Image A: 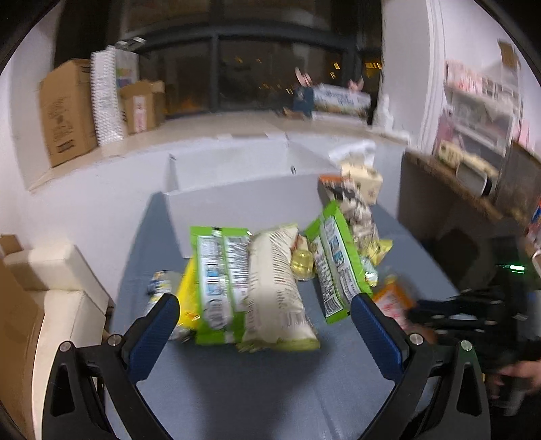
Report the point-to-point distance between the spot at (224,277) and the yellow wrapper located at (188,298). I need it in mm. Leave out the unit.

50

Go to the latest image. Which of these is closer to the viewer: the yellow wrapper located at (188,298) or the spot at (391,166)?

yellow wrapper located at (188,298)

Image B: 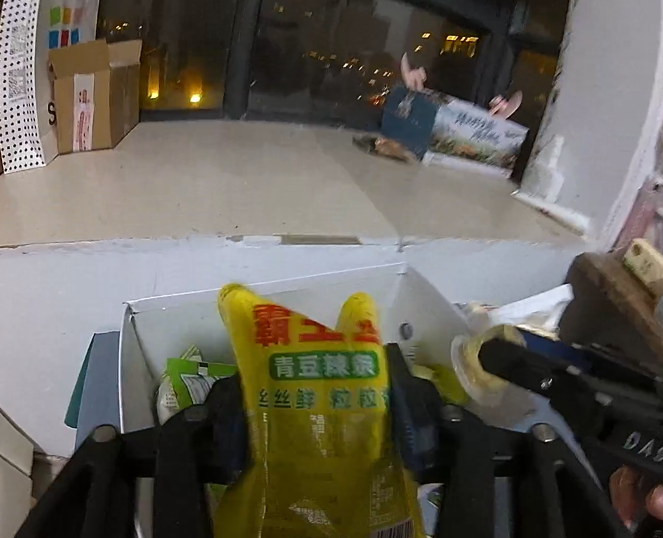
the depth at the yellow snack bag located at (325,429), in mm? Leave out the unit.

91

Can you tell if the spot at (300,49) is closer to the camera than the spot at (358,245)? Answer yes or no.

no

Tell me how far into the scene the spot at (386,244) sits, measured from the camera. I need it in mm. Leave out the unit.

369

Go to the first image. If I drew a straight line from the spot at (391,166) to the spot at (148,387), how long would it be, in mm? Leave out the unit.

868

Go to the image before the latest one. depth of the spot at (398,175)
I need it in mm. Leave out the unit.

668

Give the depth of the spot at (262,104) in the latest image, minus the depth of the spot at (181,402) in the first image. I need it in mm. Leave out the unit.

581

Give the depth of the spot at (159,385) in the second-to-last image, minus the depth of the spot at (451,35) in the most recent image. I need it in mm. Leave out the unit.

-546

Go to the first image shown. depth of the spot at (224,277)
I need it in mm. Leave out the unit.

234

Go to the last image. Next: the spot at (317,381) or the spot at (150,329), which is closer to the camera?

spot at (317,381)

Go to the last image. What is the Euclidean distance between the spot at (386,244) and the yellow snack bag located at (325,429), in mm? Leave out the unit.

296

